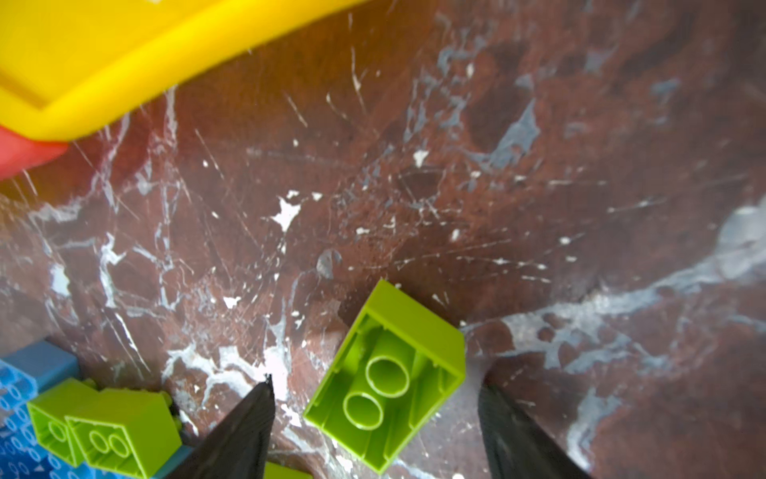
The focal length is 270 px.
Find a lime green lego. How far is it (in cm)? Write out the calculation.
Position in the image: (397, 370)
Endpoints: (343, 445), (433, 313)
Size in the image = sqrt((433 - 343)^2 + (445 - 313)^2) = 160 px
True size: about 5.3 cm
Distance from the camera = focal length * true size / size in the image = 270 * 5.3 / 160 = 8.9 cm
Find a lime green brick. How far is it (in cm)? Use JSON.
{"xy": [62, 400], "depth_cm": 15.5}
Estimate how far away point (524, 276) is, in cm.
8.2
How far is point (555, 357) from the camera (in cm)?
8.6
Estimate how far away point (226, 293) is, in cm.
11.9
